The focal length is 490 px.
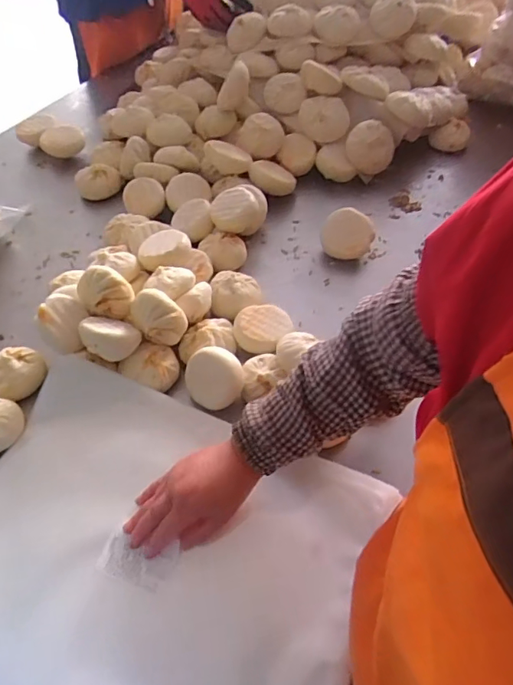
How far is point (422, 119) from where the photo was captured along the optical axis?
0.908m

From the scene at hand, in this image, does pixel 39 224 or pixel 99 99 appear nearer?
pixel 39 224

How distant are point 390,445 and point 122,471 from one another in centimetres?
32.4

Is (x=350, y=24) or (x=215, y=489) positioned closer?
(x=215, y=489)

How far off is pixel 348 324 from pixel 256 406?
135 millimetres

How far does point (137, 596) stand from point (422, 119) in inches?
35.07

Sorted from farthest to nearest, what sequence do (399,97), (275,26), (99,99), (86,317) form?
(99,99), (275,26), (399,97), (86,317)

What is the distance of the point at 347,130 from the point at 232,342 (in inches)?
19.68

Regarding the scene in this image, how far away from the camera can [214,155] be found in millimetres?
853

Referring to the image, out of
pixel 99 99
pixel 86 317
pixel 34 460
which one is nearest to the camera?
pixel 34 460

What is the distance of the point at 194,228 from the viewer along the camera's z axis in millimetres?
801

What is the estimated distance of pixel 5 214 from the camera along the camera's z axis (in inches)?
34.88

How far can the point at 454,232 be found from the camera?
0.270 meters

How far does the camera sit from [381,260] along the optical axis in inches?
31.51

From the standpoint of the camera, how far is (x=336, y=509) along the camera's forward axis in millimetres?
560

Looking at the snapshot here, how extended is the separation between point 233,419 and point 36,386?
274mm

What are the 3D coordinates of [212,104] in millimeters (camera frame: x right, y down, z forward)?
(-87, -470, 975)

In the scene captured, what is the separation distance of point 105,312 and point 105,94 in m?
0.798

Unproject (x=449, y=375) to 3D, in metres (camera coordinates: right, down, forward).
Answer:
(0.111, 0.019, 0.285)

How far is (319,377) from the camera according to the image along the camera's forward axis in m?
0.474

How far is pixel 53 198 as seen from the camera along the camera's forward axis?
934 millimetres

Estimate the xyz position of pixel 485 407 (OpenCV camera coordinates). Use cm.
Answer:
(11.2, 3.2, 24.2)

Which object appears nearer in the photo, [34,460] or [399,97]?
[34,460]
